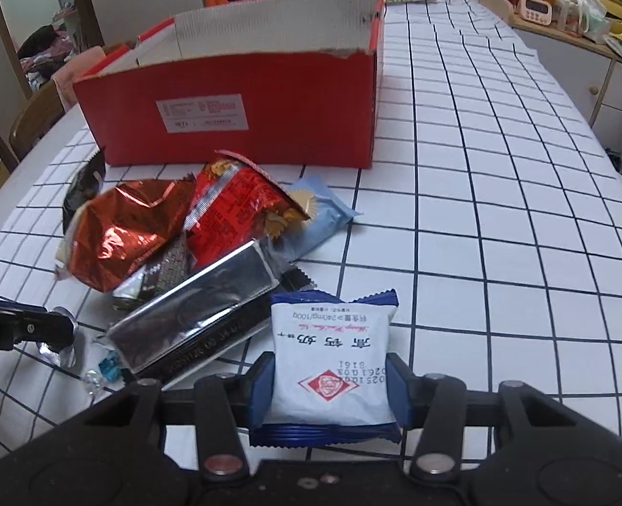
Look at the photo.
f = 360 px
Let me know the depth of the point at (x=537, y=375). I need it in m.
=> Roughly 0.173 m
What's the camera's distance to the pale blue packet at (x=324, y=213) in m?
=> Roughly 0.246 m
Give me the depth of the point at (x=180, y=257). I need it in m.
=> Roughly 0.205 m
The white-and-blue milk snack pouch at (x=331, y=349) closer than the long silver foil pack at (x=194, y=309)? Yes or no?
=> Yes
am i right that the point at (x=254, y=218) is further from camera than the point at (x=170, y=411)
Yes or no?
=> Yes
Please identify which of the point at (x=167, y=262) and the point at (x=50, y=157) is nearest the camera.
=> The point at (x=167, y=262)
